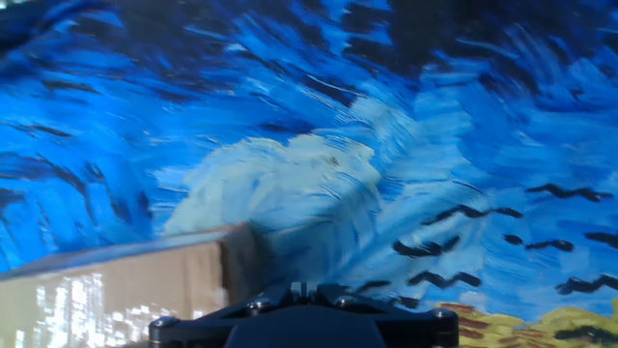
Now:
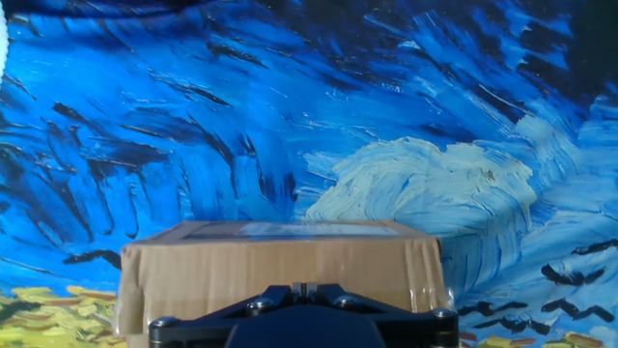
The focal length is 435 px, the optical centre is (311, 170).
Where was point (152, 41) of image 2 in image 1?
out of view
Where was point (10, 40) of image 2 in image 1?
out of view
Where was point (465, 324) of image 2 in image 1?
hidden
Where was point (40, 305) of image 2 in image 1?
out of view
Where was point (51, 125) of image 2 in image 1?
out of view
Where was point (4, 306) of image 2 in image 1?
out of view
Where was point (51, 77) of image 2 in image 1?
out of view
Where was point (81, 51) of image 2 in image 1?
out of view
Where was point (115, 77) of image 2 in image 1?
out of view
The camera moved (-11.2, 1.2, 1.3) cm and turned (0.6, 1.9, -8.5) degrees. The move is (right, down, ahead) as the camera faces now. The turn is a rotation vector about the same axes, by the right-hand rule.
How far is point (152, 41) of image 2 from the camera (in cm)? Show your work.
In image 1: out of view, so can't triangulate
Depth by eye ≈ 42.6 cm
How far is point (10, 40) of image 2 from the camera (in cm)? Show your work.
In image 1: out of view, so can't triangulate
Depth by eye ≈ 42.3 cm
